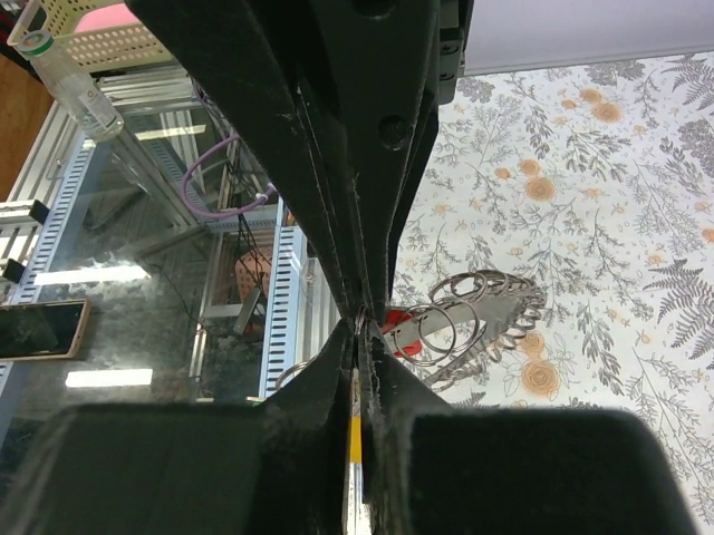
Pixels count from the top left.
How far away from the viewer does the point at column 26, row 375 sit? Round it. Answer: It's about 55 cm away.
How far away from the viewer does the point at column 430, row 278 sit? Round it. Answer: It's about 55 cm away.
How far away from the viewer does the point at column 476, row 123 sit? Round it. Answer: It's about 66 cm away.
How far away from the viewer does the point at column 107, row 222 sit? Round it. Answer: It's about 66 cm away.
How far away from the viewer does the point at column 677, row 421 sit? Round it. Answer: It's about 44 cm away.
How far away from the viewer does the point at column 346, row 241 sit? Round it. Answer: It's about 13 cm away.
